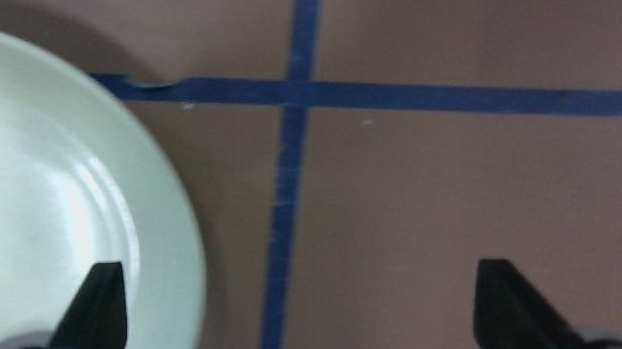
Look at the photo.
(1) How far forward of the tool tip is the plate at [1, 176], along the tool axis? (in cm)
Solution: 6.2 centimetres ahead.
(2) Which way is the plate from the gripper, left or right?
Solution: For the plate, it's left.
